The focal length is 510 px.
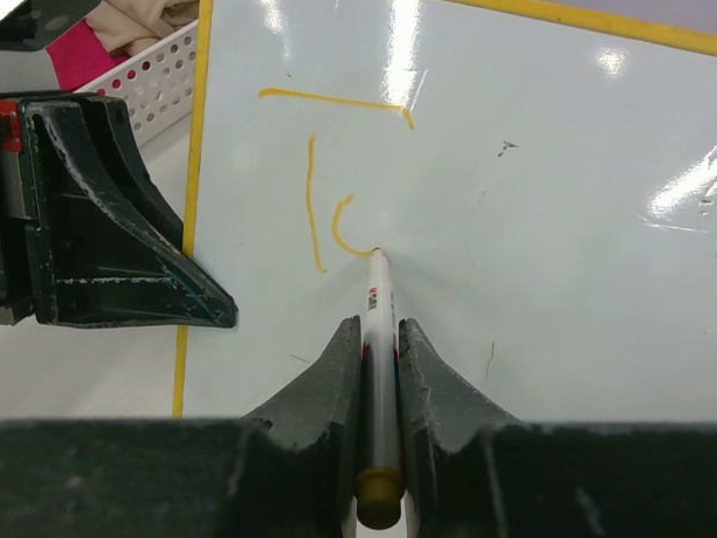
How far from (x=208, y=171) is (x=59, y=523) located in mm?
217

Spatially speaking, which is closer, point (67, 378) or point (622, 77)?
point (622, 77)

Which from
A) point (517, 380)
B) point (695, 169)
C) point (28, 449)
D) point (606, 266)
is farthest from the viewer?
point (517, 380)

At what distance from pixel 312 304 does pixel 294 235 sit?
33mm

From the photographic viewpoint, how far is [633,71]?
15.7 centimetres

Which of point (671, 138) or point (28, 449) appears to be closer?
point (28, 449)

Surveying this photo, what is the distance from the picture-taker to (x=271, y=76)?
0.21 m

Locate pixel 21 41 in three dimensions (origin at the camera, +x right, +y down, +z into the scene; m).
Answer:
(-0.142, -0.096, 0.220)

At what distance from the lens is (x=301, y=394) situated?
0.09 meters

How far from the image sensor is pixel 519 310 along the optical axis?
19.6 cm

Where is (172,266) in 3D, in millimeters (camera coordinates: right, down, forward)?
(-86, -1, 240)

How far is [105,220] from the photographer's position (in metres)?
0.23

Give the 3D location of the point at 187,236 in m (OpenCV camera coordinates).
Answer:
(-0.082, -0.016, 0.251)

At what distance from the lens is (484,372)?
21.0 centimetres

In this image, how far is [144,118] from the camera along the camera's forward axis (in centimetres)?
46.2

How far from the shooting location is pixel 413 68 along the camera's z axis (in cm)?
18.5

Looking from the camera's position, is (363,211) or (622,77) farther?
(363,211)

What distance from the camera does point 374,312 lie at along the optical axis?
0.16 metres

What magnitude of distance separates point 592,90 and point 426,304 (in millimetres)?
101

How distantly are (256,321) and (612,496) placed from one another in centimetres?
23.0

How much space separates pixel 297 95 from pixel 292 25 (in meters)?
0.03

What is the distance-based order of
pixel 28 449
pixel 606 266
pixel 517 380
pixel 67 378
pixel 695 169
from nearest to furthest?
pixel 28 449
pixel 695 169
pixel 606 266
pixel 517 380
pixel 67 378

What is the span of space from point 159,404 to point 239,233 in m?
0.17
